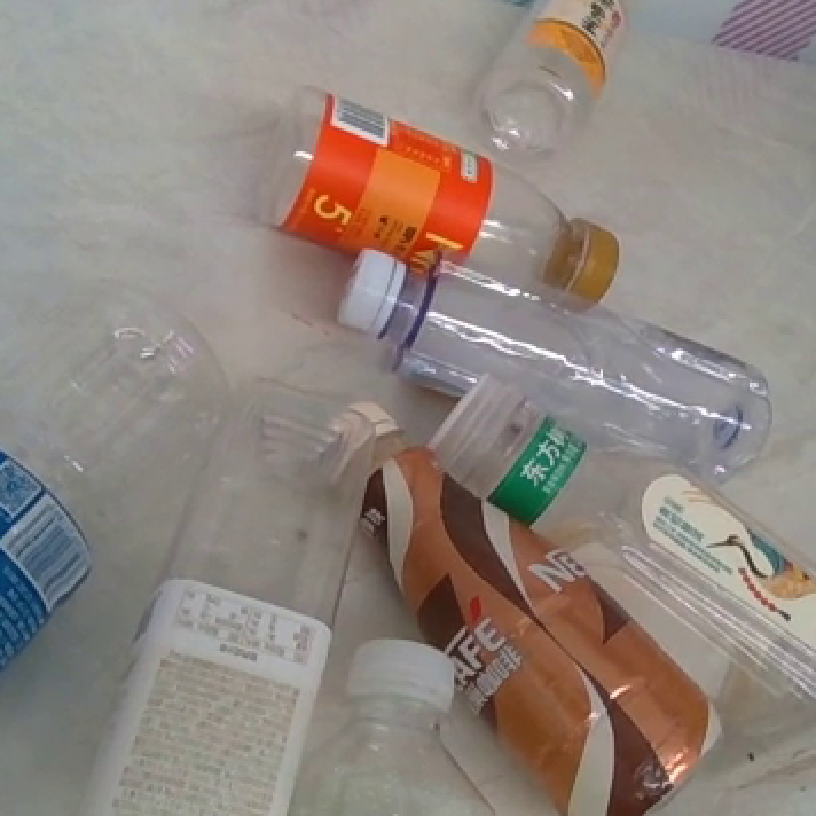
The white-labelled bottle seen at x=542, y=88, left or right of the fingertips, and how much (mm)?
64 mm right.

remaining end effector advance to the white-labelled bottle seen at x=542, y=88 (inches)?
That'd be 15.9 in.

